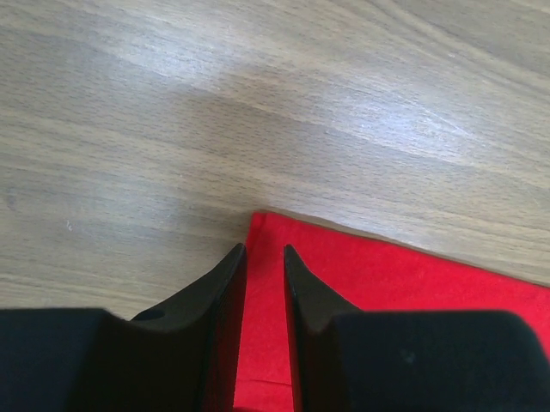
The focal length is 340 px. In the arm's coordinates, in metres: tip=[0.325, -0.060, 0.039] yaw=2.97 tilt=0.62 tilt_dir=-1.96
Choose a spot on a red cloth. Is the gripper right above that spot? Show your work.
Red cloth: at (379, 275)
Spot straight below the gripper: (257, 234)
Gap right in the image ≈ 0.069 m
Gap up in the image ≈ -0.029 m
Image right, in the arm's axes = (cos(yaw), sin(yaw)) = (cos(2.97), sin(2.97)) = (-0.985, 0.171)
Image up, in the arm's axes = (-sin(yaw), cos(yaw)) = (-0.171, -0.985)
Move = gap right × image right + gap up × image up = 0.069 × (-0.985, 0.171) + (-0.029) × (-0.171, -0.985) = (-0.063, 0.040) m
Target = tip + move = (0.325, -0.060) + (-0.063, 0.040) = (0.262, -0.020) m
Length of the move = √((-0.063)² + 0.040²) = 0.075 m
Lined up (within 0.02 m)? 0.075 ≥ 0.02, so no
